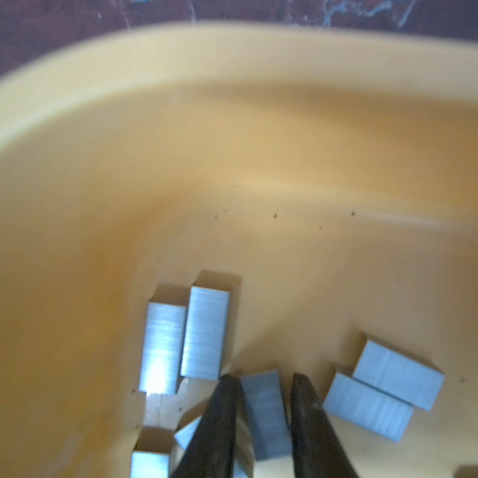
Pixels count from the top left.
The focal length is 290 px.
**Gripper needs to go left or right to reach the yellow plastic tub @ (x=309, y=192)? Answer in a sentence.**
Relative to the gripper, the yellow plastic tub @ (x=309, y=192) is on the right.

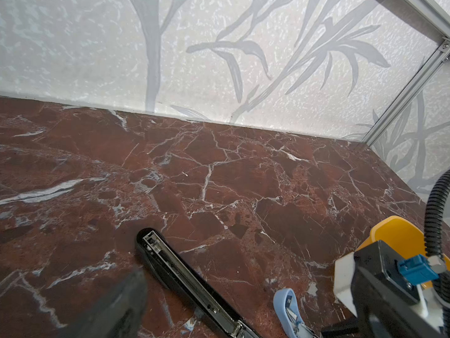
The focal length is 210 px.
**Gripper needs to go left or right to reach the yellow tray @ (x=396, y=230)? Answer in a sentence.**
Relative to the gripper, the yellow tray @ (x=396, y=230) is on the right.

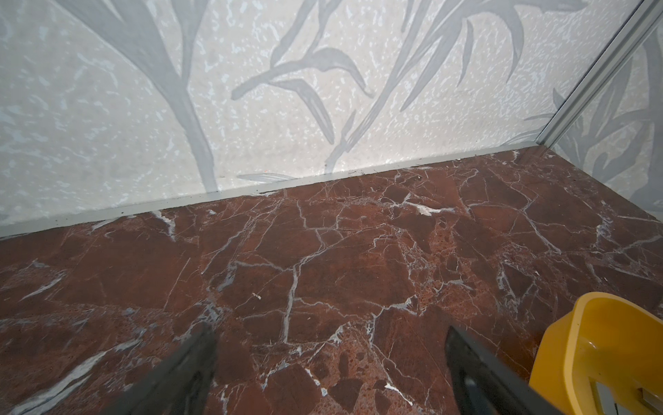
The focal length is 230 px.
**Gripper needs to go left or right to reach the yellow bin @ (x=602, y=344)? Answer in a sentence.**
Relative to the gripper, the yellow bin @ (x=602, y=344) is on the right.

